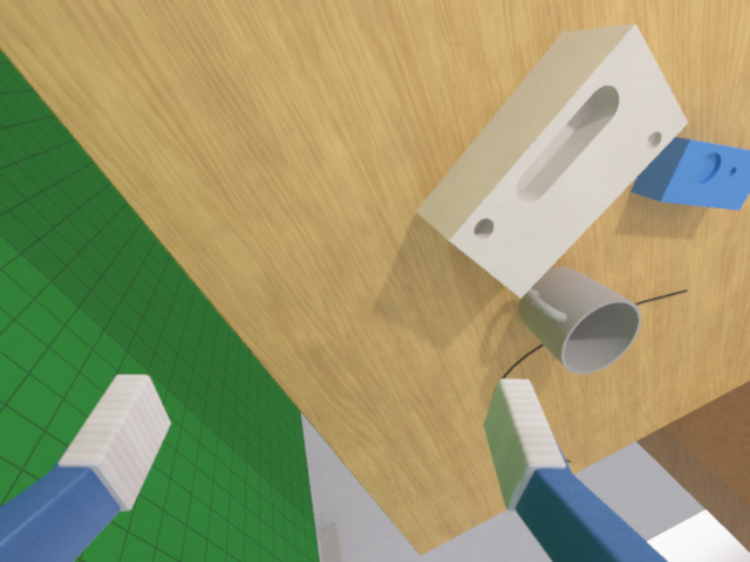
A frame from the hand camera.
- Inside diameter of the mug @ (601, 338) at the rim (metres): 0.09
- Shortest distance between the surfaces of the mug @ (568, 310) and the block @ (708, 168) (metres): 0.10
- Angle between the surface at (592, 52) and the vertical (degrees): 0
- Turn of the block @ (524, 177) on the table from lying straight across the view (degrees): 50
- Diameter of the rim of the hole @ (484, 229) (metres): 0.02
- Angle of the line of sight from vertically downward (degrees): 32
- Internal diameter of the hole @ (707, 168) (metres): 0.03
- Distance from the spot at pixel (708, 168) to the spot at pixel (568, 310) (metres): 0.20
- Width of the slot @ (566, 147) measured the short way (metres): 0.03
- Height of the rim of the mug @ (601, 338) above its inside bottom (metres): 0.08
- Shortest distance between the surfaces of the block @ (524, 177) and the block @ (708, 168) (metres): 0.06
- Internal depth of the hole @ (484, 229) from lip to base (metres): 0.02
